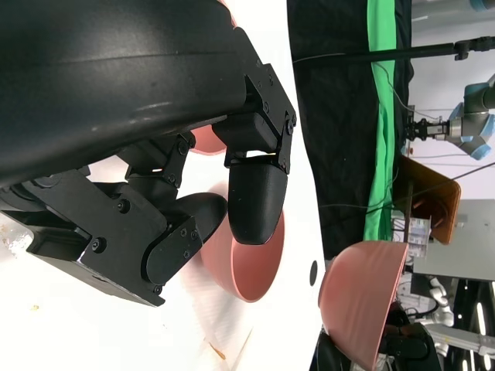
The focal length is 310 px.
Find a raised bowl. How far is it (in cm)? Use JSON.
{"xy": [363, 297], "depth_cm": 23.6}
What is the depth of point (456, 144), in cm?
135.0
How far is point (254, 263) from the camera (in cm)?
34.2
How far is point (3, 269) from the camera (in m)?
0.154
